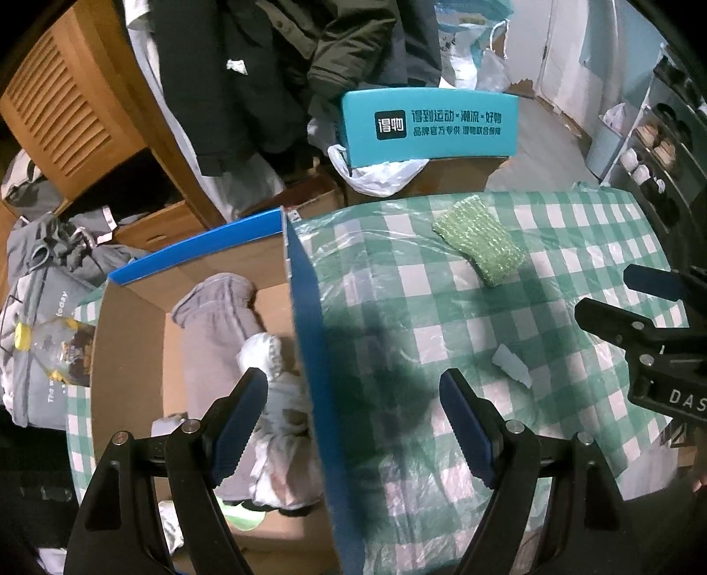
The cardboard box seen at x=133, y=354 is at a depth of 22.9 centimetres.
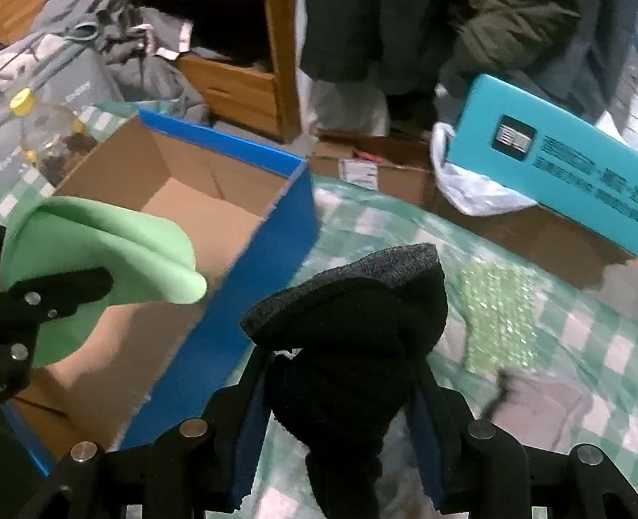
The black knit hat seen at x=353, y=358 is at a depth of 9.8 centimetres.
